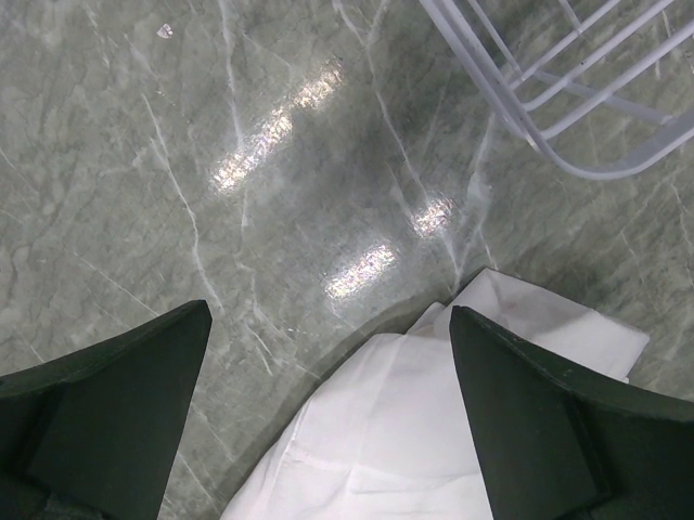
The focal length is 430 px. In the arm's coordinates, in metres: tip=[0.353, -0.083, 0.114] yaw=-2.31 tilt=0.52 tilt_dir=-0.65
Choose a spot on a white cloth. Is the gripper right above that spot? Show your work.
White cloth: pixel (380, 446)
Going straight down, the gripper lands at: (346, 229)
Offset right in the picture ≈ 0.024 m
Offset up in the picture ≈ -0.126 m
Picture right, in the arm's axes = (cos(yaw), sin(yaw)) = (cos(-2.31), sin(-2.31)) = (-0.674, -0.739)
Picture up, in the arm's axes = (-sin(yaw), cos(yaw)) = (0.739, -0.674)
Move = offset right × picture right + offset up × picture up = 0.024 × (-0.674, -0.739) + (-0.126) × (0.739, -0.674) = (-0.109, 0.067) m
Goal = tip + move = (0.353, -0.083) + (-0.109, 0.067) = (0.244, -0.016) m
Length of the move = √((-0.109)² + 0.067²) = 0.128 m
Lined up (within 0.02 m)? 0.128 ≥ 0.02, so no
